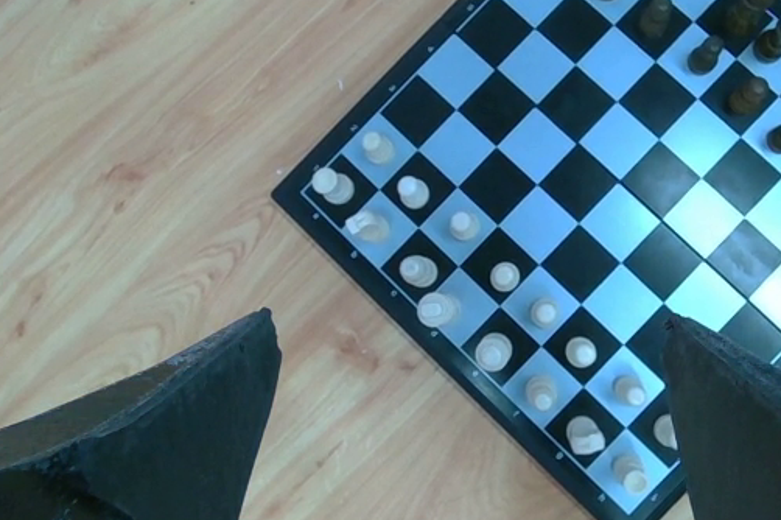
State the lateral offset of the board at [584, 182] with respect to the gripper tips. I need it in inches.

right 2.4 in

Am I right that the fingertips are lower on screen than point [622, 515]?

no

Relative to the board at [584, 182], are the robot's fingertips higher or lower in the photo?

lower

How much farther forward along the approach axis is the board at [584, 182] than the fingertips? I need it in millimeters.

185 mm

